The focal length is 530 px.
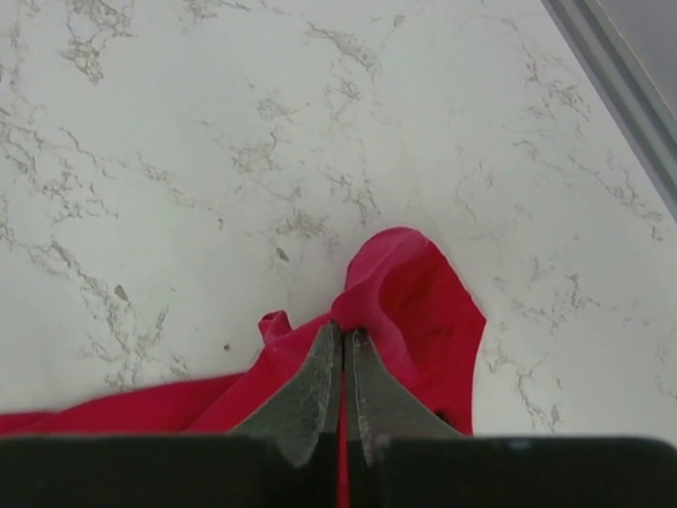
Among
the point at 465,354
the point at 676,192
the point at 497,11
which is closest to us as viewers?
the point at 465,354

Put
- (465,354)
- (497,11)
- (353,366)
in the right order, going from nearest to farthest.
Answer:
1. (353,366)
2. (465,354)
3. (497,11)

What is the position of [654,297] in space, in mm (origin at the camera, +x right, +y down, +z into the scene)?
(228, 32, 371)

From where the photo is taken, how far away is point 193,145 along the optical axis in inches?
16.99

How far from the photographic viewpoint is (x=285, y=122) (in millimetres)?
428

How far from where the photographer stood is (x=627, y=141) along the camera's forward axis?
0.401 m

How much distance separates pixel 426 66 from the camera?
0.428 meters

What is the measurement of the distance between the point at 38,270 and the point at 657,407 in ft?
1.547

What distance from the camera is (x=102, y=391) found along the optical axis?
1.292 feet

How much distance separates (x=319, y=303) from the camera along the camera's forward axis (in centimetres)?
39.4

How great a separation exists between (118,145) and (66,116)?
0.055 m

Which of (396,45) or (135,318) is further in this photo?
(396,45)

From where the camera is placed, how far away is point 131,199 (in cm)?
42.6

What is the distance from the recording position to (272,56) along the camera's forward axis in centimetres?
44.3

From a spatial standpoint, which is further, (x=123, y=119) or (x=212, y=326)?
(x=123, y=119)

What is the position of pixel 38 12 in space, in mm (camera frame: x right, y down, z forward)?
(-266, -214, 475)

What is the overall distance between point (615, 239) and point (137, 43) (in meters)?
0.420

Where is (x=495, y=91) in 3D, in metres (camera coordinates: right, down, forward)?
(0.124, -0.129, 0.418)

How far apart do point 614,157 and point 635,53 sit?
0.371 feet

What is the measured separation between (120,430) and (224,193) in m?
0.189

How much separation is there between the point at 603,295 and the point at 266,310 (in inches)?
9.69

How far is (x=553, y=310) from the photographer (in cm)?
37.6
